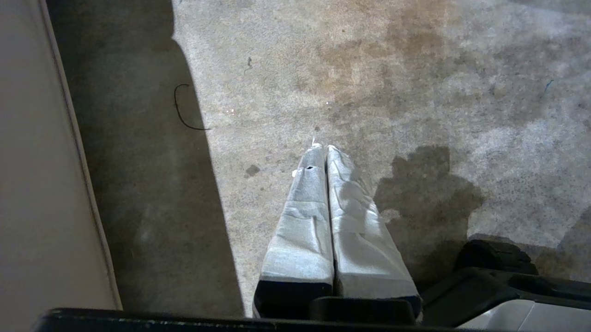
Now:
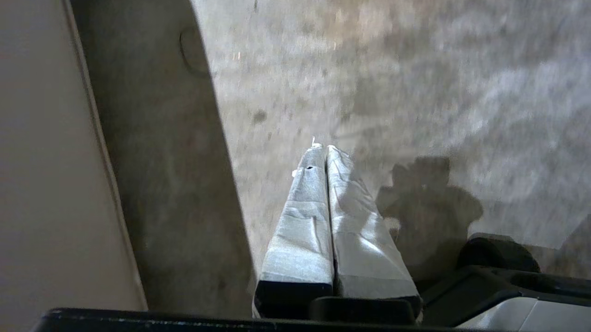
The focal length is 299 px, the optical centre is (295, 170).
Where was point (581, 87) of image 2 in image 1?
[566, 147]
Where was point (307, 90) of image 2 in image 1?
[299, 146]
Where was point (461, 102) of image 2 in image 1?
[449, 159]
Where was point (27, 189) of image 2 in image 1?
[18, 290]
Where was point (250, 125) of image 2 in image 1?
[242, 179]
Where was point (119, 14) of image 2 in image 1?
[115, 69]
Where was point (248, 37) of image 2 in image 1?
[242, 93]
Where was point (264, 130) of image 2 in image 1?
[257, 184]
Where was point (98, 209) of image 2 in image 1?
[91, 283]
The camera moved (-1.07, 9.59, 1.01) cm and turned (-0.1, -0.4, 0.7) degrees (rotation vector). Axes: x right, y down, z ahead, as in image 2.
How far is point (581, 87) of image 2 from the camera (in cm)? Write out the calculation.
In image 1: (566, 147)
Lens distortion: small
Without the rotation = (566, 147) rotated by (0.1, 0.4, -0.7) degrees = (570, 143)
Parallax in y = 143 − 87 = 56 px
Pixels from centre = 143 − 170 = -27 px
Depth = (focal length × move down − pixels from centre × move ahead) / parallax = (299 × 9.59 − (-27) × 1.01) / 56 = (2867.41 − (-27.27)) / 56 = 2894.68 / 56 = 51.7 cm
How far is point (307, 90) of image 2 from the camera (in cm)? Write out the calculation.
In image 1: (299, 146)
Lens distortion: small
Without the rotation = (299, 146) rotated by (0.1, 0.4, -0.7) degrees = (301, 145)
Parallax in y = 145 − 90 = 55 px
Pixels from centre = 145 − 170 = -25 px
Depth = (focal length × move down − pixels from centre × move ahead) / parallax = (299 × 9.59 − (-25) × 1.01) / 55 = (2867.41 − (-25.25)) / 55 = 2892.66 / 55 = 52.6 cm
